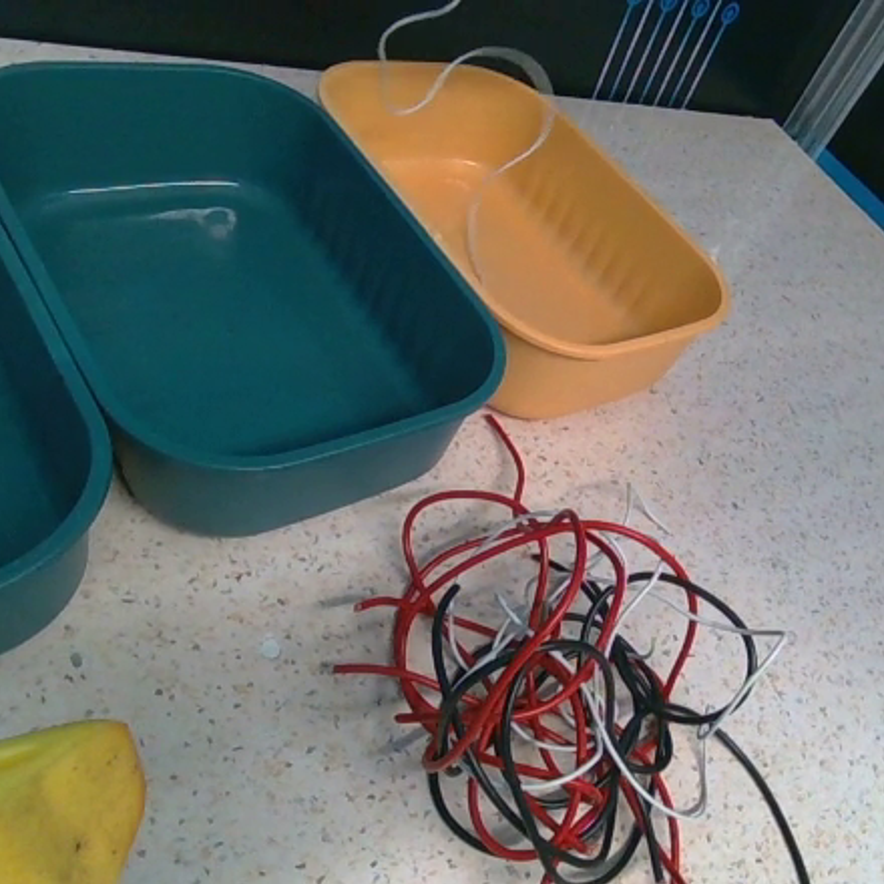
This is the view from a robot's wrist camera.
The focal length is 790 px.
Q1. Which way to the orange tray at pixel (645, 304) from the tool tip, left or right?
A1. right

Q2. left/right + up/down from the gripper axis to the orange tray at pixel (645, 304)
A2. right by 71mm, down by 48mm

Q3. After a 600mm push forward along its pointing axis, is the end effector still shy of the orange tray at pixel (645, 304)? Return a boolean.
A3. false

